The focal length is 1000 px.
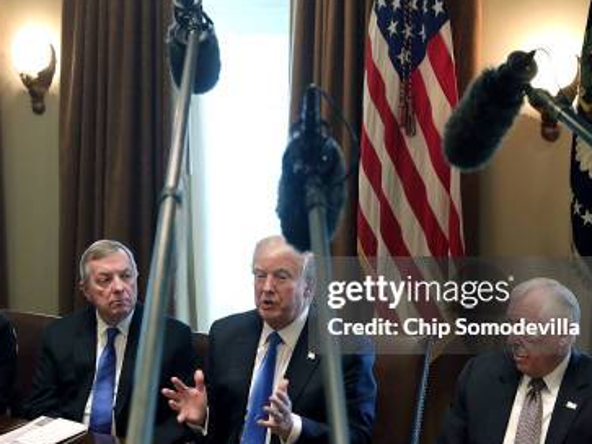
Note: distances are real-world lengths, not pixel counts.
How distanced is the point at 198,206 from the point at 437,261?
149 cm

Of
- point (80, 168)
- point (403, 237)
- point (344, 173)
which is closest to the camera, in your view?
point (344, 173)

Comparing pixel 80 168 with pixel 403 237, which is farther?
pixel 80 168

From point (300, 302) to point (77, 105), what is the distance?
7.62 feet

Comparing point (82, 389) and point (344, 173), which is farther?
point (82, 389)

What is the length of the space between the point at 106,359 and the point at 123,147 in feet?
5.64

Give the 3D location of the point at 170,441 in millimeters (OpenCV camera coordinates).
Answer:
(-411, 718, 3278)

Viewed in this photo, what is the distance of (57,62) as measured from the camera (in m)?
5.29

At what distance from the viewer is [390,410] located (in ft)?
11.1

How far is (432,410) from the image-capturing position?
15.2 ft

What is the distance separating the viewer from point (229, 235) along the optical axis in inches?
211

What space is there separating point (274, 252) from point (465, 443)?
2.71 feet

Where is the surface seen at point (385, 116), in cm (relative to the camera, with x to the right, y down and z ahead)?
(38, -45, 427)

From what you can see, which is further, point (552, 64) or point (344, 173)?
point (552, 64)

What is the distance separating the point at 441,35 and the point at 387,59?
9.5 inches

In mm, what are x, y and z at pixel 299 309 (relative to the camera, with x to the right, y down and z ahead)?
(10, 284, 3287)

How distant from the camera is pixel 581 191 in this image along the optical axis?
4.04 m

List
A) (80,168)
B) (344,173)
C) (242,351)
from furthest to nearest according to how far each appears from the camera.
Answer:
(80,168) > (242,351) > (344,173)

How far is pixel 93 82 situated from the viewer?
16.7 feet

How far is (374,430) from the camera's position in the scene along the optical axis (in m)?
3.39

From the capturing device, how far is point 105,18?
504 cm

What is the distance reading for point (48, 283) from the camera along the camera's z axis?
5.52m

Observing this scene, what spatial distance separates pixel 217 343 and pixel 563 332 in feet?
3.74
